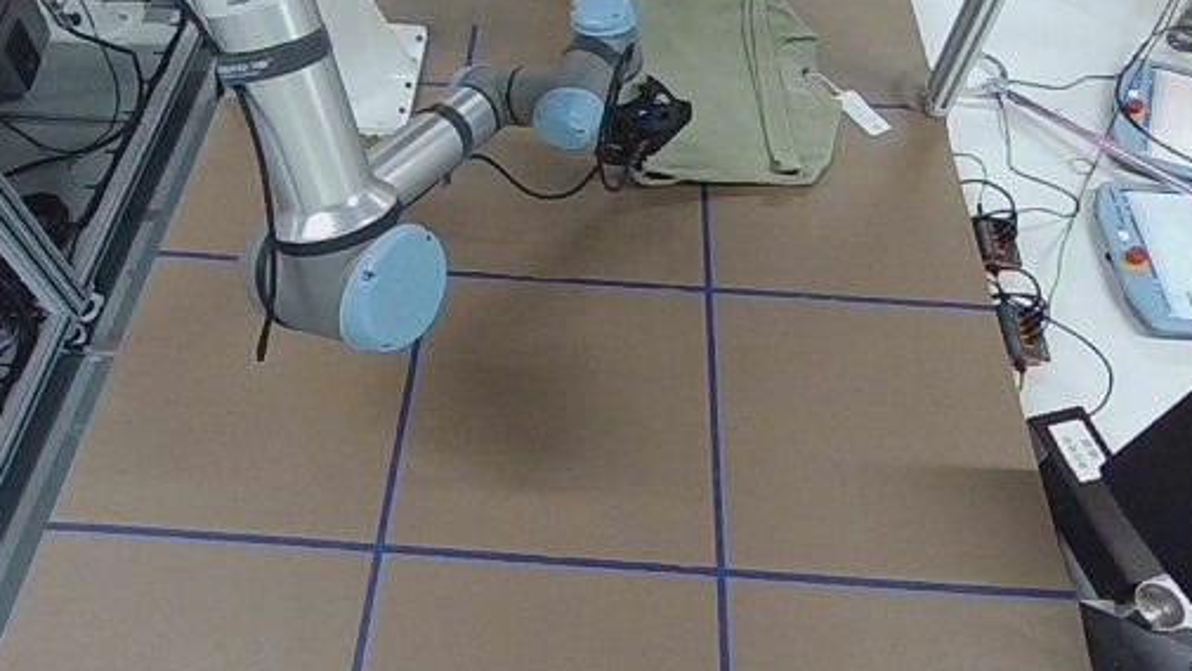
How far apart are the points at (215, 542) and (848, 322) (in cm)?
86.3
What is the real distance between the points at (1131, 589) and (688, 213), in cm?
73.7
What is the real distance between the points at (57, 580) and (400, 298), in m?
0.58
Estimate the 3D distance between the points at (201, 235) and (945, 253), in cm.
109.0
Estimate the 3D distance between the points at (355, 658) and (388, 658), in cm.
3.6
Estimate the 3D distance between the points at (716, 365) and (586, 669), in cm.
42.6
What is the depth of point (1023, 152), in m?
1.53
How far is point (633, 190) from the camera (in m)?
1.34
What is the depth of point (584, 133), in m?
1.02
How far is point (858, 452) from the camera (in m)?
1.09
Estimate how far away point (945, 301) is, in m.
1.22
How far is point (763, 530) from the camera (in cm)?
103.2
